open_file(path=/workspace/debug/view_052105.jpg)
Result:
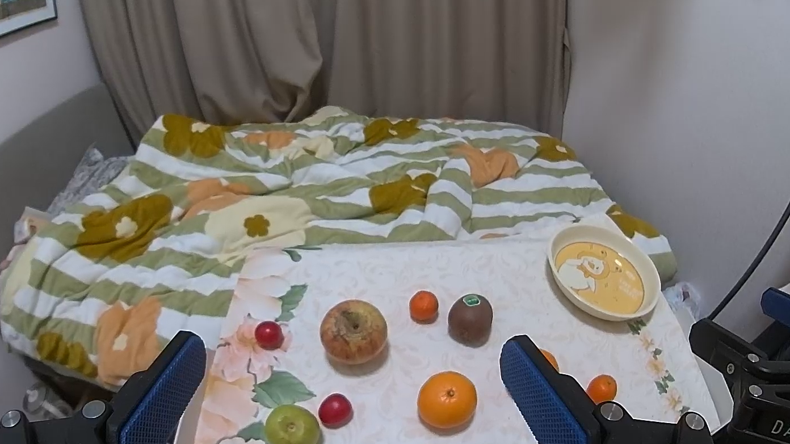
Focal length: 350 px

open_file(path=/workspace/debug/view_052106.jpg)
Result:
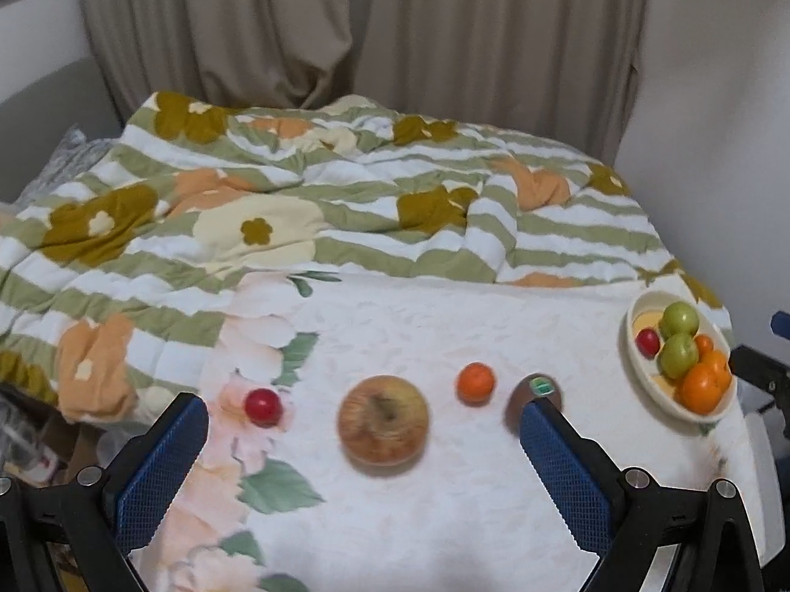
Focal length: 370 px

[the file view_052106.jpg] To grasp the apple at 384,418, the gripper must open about 6.8 cm.
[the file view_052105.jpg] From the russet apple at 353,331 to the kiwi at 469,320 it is 13.3 cm.
